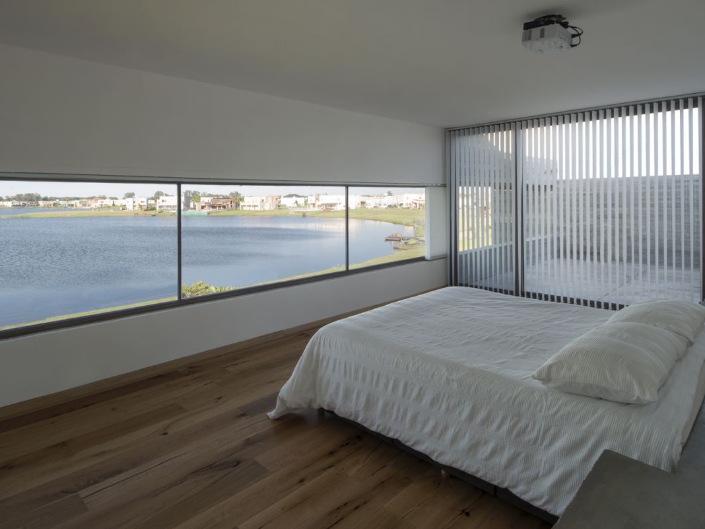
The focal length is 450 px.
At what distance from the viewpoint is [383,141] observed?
228 inches

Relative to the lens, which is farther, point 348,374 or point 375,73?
point 375,73

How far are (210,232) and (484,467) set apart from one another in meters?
3.36

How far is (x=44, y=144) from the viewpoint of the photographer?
317 centimetres

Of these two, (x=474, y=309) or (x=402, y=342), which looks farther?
(x=474, y=309)

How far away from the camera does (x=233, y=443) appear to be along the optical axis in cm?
269

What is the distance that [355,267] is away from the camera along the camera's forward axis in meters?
5.80

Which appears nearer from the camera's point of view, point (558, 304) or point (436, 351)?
point (436, 351)

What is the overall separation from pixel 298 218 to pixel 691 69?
13.0 ft

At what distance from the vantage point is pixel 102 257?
3680 mm

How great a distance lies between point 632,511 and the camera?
1.12 m

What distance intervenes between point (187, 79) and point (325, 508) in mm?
3481

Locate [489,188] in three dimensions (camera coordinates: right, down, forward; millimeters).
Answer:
(1926, -1068, 6380)

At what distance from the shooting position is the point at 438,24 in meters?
2.73

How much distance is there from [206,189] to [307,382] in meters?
2.30

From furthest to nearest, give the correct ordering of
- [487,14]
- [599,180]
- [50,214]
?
[599,180]
[50,214]
[487,14]

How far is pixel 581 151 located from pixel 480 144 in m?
1.41

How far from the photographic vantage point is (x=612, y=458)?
4.51ft

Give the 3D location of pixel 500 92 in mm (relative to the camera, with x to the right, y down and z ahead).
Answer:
(1451, -1688, 4444)

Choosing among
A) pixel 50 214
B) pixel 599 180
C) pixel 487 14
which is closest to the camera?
pixel 487 14

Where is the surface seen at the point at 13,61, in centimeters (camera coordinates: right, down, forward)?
(-228, -136, 303)

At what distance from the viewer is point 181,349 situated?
402 cm

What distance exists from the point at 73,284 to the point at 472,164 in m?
5.20
